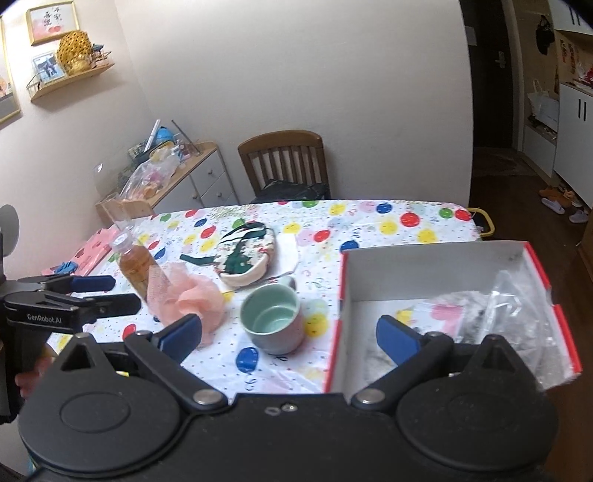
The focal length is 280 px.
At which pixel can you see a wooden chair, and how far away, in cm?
(285, 163), 131.5 cm

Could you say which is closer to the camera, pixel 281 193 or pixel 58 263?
pixel 58 263

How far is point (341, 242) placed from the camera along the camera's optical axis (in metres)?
0.54

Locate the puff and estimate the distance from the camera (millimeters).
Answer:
(196, 300), 407 millimeters

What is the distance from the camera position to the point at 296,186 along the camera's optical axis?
4.180 feet

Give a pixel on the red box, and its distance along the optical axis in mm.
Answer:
(437, 267), 345 mm

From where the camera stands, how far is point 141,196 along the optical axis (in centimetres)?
95.9

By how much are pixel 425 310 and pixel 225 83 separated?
1277 mm

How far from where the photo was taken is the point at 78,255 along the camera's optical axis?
0.84 m

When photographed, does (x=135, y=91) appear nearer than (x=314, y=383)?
No

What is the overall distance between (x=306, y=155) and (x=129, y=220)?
822 millimetres

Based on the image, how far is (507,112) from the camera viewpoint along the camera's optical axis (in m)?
1.89

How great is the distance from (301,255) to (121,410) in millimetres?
499

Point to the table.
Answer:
(389, 226)

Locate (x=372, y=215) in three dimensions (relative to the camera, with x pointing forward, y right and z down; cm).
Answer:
(58.0, 17.8, -8.1)

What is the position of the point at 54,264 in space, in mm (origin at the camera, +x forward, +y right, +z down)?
(775, -916, 45)

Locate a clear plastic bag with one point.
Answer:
(519,315)

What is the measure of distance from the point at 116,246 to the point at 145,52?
1.30 metres

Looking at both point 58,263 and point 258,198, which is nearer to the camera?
point 58,263

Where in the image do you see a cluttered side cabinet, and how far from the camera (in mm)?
(187, 180), 1117 mm

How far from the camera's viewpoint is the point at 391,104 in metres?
1.02

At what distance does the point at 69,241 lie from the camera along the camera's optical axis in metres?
0.85

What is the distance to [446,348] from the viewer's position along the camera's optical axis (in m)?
0.08
